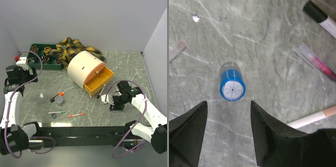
In gripper-forward terms, how far away is the black-and-white marker @ (327, 22) from the tips, in cm? Roughly is fine. Tell me briefly.

Roughly 10 cm ahead of the tips.

In gripper-forward terms, how far away is the peach cap @ (333, 110) from the tips, in cm? Roughly is fine. Tell me briefly.

Roughly 4 cm ahead of the tips.

How far should you strafe to line up with the black-and-white marker @ (327, 22), in cm? Roughly is fine. Answer in a sentence.

It comes to 12 cm right.

gripper to the peach cap @ (333, 110): go left or go right? Tell me briefly.

From what I can see, right.

